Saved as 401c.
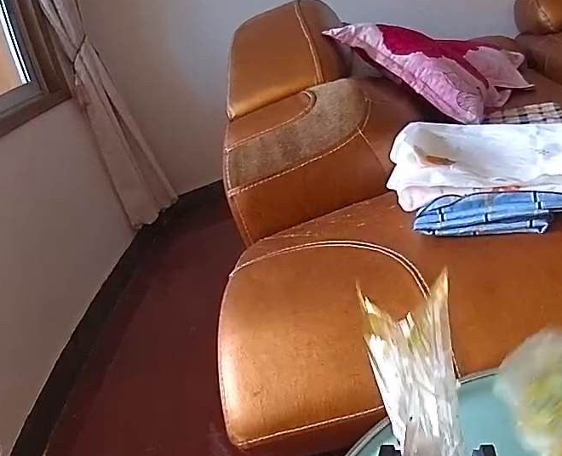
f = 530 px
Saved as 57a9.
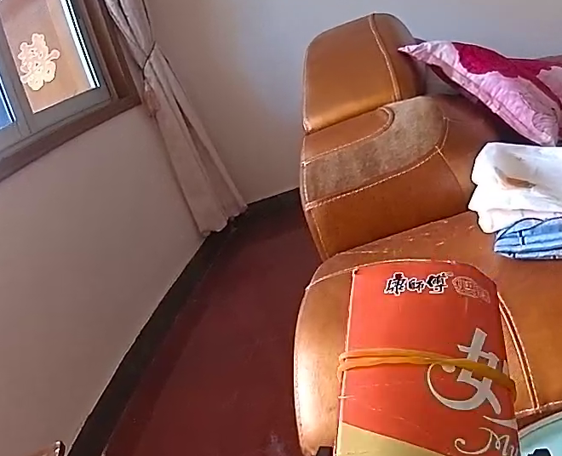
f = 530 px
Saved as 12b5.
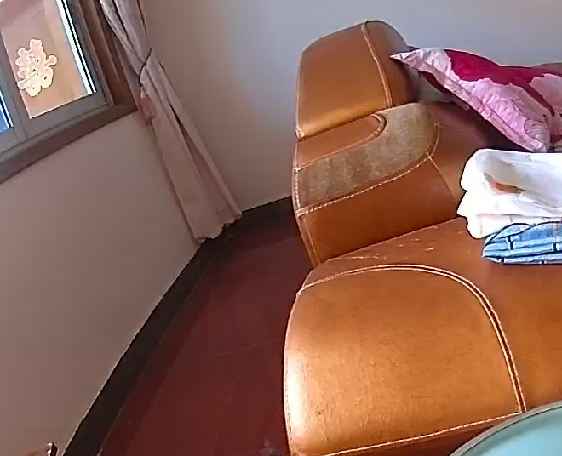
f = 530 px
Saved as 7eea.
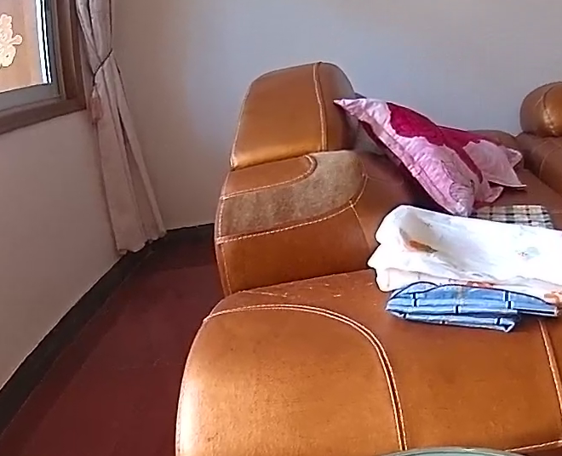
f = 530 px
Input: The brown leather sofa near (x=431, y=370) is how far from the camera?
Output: 0.75 m or so.
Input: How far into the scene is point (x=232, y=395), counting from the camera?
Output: 0.80 m, roughly.
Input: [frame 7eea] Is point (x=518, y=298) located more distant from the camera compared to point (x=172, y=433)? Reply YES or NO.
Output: NO.
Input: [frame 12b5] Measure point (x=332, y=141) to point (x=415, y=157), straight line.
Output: It comes to 0.21 m.
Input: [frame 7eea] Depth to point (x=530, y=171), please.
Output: 1.98 m from the camera.
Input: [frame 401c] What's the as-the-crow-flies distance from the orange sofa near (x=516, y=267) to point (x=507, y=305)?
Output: Approximately 0.07 m.
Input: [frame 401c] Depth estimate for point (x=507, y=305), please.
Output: Point (x=507, y=305) sits about 0.69 m away.
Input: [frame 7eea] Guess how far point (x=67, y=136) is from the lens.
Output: The depth is 2.13 m.
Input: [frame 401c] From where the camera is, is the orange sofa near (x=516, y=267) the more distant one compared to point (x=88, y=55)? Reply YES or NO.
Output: NO.
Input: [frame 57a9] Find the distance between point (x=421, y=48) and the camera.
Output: Approximately 1.29 m.
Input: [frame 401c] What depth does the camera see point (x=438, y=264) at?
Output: Its depth is about 0.78 m.
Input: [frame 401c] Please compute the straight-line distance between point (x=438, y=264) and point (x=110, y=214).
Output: Around 1.86 m, point to point.
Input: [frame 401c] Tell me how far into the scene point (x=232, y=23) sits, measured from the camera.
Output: Approximately 2.37 m.
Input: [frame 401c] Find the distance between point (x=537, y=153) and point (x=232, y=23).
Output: The distance is about 1.84 m.
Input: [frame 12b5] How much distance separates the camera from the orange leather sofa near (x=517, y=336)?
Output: That's 0.68 m.
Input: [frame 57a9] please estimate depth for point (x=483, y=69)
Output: About 1.25 m from the camera.
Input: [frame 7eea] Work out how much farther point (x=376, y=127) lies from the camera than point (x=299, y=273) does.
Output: Point (x=376, y=127) is 0.25 m farther back.
